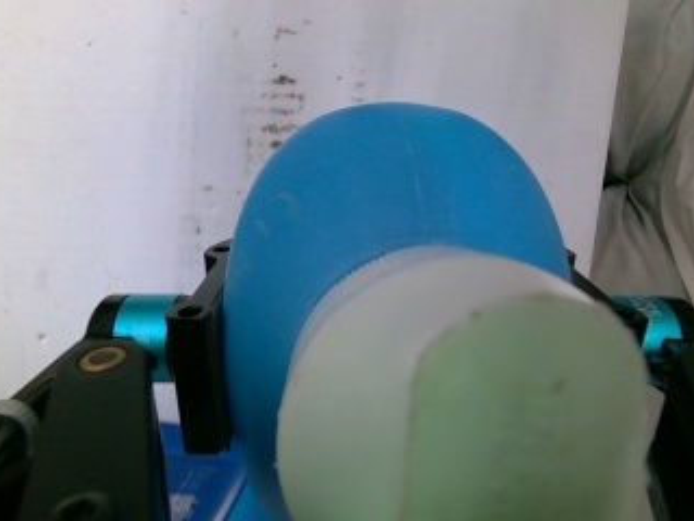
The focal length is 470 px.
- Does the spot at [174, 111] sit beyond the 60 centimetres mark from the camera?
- no
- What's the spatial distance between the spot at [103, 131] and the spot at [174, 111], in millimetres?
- About 55 millimetres apart.
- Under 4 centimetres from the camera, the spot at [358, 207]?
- no
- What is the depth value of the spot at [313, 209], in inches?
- The camera is 3.1 inches from the spot at [313, 209].
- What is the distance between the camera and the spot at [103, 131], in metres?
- 0.340 metres or so.
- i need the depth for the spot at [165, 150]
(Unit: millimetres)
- Estimated at 342 millimetres.
